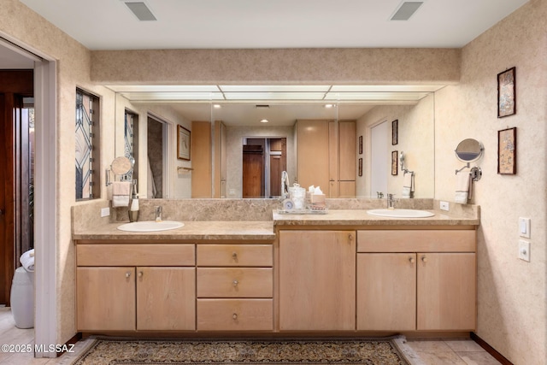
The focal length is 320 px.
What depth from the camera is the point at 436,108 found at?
2.87 metres

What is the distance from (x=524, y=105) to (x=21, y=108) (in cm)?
400

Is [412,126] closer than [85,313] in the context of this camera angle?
No

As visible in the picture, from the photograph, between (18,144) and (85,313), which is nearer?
(85,313)

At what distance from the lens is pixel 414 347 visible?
2.29 meters

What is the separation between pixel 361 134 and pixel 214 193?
4.73ft

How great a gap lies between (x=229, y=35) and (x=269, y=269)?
1719mm

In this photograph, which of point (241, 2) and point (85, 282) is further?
point (85, 282)

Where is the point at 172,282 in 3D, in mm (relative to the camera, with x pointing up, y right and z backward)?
(-722, -731, -2295)

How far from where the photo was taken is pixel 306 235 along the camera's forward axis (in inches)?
91.6

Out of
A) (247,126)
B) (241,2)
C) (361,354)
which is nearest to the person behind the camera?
(241,2)

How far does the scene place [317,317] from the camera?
2324 millimetres

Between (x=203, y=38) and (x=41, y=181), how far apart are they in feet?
4.96

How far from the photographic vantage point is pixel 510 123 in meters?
2.03

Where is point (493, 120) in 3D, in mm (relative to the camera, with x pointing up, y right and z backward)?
(428, 1511, -2184)

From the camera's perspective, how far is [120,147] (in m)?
2.90

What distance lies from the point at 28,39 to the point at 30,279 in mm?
1842

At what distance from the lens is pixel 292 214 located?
2.57m

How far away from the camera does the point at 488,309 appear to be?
223cm

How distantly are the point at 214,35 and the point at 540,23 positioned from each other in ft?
6.58

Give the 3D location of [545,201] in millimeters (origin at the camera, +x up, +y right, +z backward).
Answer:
(-105, 1518, -1772)

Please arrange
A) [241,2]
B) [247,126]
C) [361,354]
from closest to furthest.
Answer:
[241,2]
[361,354]
[247,126]

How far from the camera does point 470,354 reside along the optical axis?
2213mm
